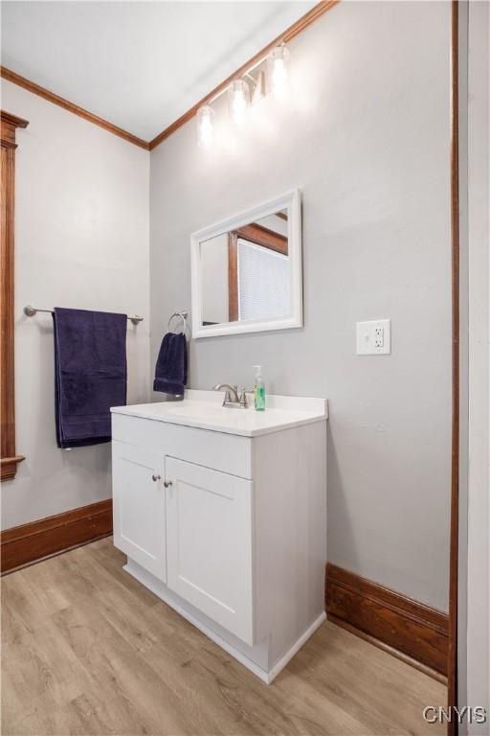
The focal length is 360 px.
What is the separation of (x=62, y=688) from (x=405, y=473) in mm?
1248

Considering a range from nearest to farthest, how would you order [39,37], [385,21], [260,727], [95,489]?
[260,727]
[385,21]
[39,37]
[95,489]

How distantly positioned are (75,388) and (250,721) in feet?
4.96

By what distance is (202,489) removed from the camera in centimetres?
120

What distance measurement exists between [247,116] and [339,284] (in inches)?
38.1

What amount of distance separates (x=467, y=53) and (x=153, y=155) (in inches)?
82.7

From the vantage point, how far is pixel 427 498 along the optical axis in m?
1.14

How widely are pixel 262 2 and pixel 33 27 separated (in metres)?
0.96

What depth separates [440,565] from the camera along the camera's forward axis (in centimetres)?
112

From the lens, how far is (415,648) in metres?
1.14

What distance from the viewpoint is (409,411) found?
117 centimetres

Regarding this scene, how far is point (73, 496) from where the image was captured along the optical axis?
1932mm

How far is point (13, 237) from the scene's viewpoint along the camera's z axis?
1.72m

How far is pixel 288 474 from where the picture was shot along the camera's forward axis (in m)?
1.18

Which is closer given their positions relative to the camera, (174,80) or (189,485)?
(189,485)

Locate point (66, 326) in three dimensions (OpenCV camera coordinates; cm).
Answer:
(-92, -22, 184)

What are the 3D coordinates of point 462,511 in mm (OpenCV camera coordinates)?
(360, 236, 587)

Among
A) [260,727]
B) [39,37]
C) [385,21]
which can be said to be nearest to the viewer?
[260,727]

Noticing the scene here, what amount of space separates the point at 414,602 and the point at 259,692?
0.56m

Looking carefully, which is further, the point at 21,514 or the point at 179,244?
the point at 179,244

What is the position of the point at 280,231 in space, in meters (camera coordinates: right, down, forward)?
(0.15, -0.57, 1.50)

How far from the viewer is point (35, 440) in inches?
71.1

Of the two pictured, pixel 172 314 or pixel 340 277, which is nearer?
pixel 340 277
